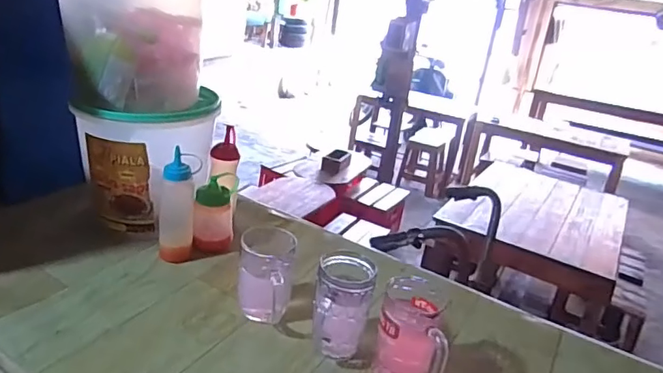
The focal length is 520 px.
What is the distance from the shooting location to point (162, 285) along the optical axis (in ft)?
2.604

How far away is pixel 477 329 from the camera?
81.6 cm

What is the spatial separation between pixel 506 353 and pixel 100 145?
2.301 feet

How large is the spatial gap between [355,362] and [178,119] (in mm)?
479

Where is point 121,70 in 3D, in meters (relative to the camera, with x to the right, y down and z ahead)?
(-0.329, -0.181, 0.770)

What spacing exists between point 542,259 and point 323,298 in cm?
194.6

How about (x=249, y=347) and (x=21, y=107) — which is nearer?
(x=249, y=347)

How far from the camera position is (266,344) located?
71.4 cm

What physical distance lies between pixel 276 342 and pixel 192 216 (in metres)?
0.271

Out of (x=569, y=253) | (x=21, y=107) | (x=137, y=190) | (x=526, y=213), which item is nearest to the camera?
(x=137, y=190)

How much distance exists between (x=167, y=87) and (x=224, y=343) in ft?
1.373

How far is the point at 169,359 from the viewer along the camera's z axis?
652mm

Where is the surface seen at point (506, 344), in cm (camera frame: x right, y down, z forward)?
(24.8, 22.7, 79.6)

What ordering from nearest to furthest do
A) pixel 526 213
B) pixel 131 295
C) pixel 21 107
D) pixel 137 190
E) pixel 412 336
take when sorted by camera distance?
pixel 412 336 → pixel 131 295 → pixel 137 190 → pixel 21 107 → pixel 526 213

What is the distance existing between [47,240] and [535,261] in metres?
2.052

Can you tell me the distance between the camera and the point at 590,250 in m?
2.419

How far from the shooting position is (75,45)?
0.772m

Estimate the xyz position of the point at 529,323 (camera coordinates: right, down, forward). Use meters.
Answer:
(0.304, 0.211, 0.860)

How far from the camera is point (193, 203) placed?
871 millimetres

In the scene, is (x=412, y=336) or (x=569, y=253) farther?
(x=569, y=253)

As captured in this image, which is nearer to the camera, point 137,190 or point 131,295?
point 131,295

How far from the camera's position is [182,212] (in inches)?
33.07

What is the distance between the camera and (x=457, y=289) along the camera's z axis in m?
0.871
